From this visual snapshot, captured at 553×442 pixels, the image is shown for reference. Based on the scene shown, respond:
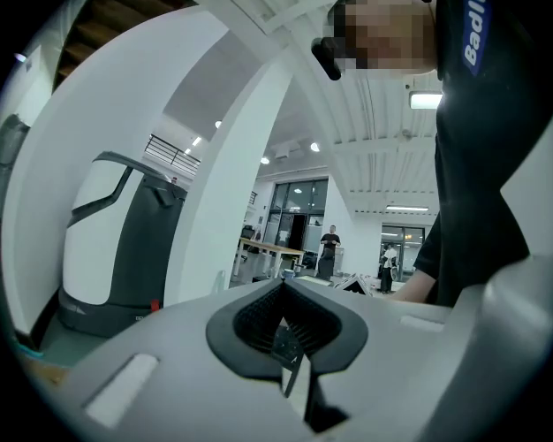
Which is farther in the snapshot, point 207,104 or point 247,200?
point 207,104

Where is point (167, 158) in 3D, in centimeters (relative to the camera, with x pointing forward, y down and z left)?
(437.3, -255.8, 461.7)

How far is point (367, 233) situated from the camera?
439.0 centimetres

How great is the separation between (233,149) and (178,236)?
0.417 m

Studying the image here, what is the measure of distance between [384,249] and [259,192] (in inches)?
273.21

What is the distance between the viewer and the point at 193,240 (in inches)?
16.08

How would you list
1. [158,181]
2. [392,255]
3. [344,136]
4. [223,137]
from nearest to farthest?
[223,137]
[158,181]
[344,136]
[392,255]

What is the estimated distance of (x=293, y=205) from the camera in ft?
22.827

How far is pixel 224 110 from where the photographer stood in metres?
3.799

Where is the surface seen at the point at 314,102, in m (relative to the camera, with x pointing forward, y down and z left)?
(1.139, -1.314, -0.411)

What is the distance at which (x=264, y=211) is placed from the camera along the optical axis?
287.88 inches

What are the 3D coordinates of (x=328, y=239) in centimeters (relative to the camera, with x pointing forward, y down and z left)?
(354.8, 51.5, -143.8)

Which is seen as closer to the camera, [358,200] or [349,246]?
[358,200]

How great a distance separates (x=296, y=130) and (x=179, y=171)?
16.512 ft

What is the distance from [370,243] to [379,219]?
975 millimetres

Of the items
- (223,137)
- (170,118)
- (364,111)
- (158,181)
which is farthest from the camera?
(170,118)

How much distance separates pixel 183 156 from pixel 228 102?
9.808 feet

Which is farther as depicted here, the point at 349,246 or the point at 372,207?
the point at 349,246

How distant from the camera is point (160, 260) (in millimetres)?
617

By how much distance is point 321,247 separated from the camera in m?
5.328

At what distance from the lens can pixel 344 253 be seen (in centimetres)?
471.7

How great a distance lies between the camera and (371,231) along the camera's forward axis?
4.340 meters

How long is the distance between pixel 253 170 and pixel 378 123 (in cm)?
194.8
